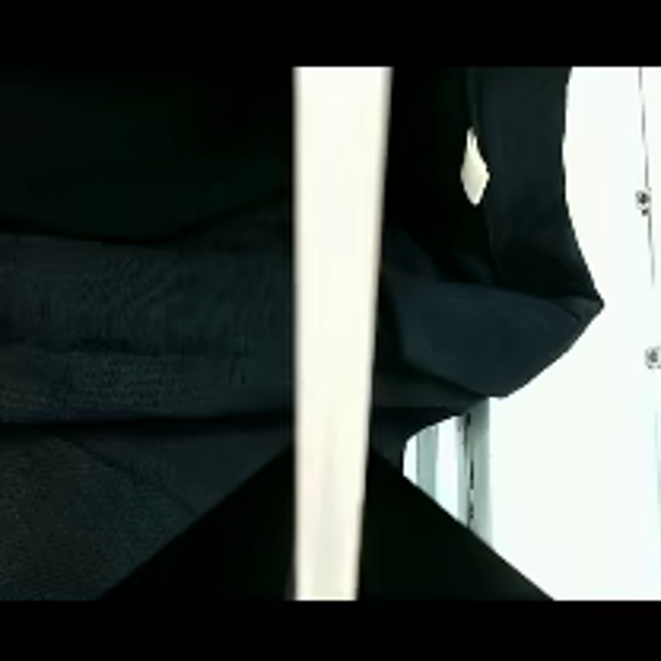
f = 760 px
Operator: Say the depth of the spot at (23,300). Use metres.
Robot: 0.19
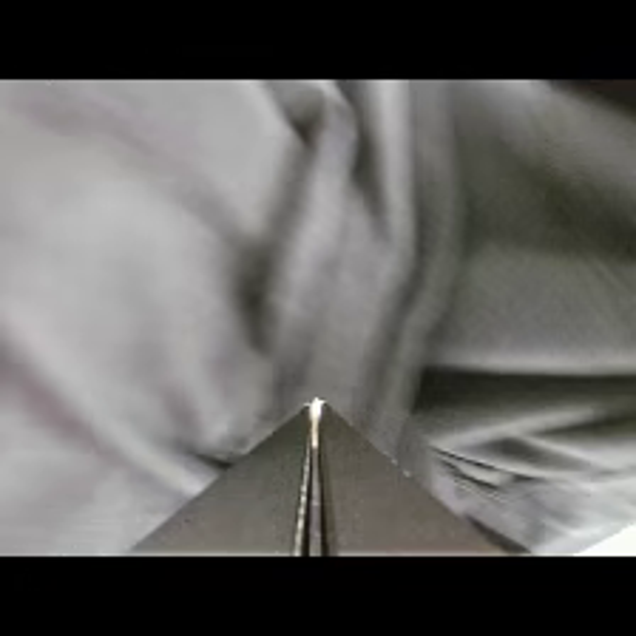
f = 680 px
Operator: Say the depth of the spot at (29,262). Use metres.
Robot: 0.21
